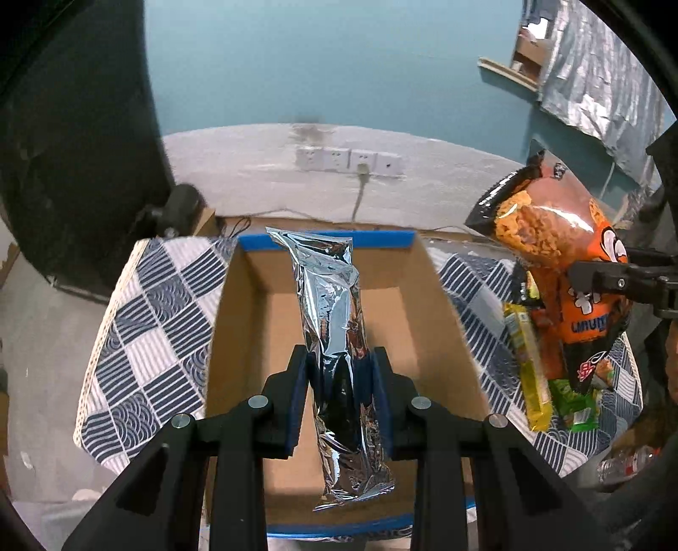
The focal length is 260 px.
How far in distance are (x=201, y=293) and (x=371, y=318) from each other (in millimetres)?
260

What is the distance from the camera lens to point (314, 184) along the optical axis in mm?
852

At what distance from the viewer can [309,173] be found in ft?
2.670

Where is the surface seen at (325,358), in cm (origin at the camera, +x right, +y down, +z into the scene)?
(-0.5, 3.0, 10.4)

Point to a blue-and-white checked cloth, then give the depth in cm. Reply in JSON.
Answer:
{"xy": [156, 331], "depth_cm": 31.8}

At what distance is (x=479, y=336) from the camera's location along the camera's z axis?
33.2cm

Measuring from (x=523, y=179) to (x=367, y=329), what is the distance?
0.267m

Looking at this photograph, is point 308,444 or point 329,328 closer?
point 329,328

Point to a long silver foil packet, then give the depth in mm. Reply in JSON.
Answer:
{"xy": [333, 321], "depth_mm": 108}

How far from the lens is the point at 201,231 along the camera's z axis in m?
0.834

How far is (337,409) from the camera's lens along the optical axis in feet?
0.332

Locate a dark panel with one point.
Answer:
[76, 170]

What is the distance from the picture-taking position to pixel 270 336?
0.334m

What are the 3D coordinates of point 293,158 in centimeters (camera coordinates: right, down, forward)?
(-14.3, -41.4, 77.0)

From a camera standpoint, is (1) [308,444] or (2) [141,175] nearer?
(1) [308,444]

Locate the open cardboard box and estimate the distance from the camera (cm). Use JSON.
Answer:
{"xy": [250, 335], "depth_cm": 31.8}

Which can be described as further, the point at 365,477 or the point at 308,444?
the point at 308,444

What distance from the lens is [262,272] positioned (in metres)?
0.341

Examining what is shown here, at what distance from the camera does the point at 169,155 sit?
0.715 m

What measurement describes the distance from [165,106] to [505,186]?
3.156 ft

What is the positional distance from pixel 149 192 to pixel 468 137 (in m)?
1.079
